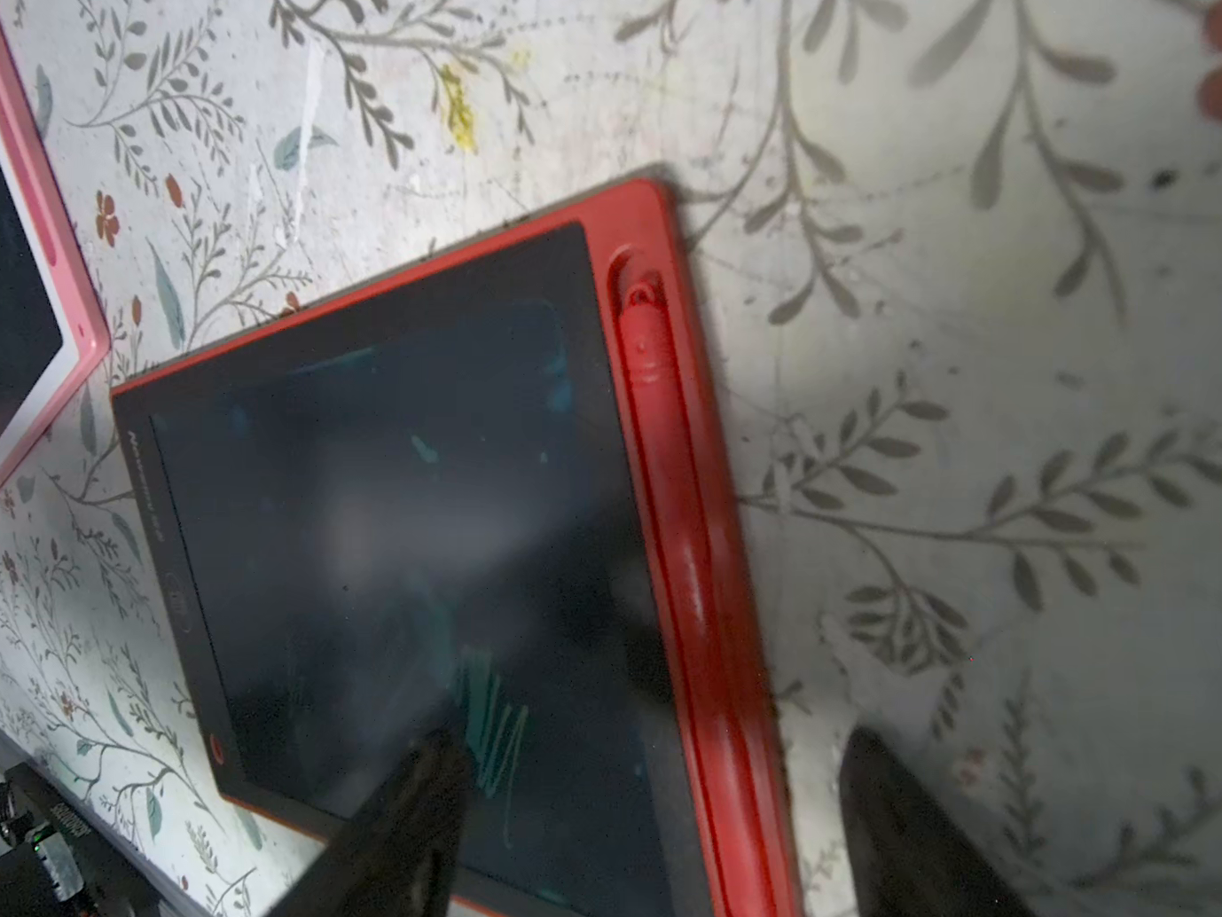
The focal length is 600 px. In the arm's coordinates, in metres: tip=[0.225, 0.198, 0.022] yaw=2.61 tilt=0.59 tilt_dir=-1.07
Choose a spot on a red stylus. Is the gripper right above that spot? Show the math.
Red stylus: at (645, 335)
Going straight down, the gripper lands at: (686, 732)
Gap right in the image ≈ -0.008 m
Gap up in the image ≈ 0.063 m
Image right, in the arm's axes = (cos(yaw), sin(yaw)) = (cos(2.61), sin(2.61)) = (-0.862, 0.507)
Image up, in the arm's axes = (-sin(yaw), cos(yaw)) = (-0.507, -0.862)
Move = gap right × image right + gap up × image up = -0.008 × (-0.862, 0.507) + 0.063 × (-0.507, -0.862) = (-0.025, -0.058) m
Target = tip + move = (0.225, 0.198) + (-0.025, -0.058) = (0.200, 0.140) m
Distance to move = √((-0.025)² + (-0.058)²) = 0.063 m
Lined up (within 0.02 m)? 0.063 ≥ 0.02, so no
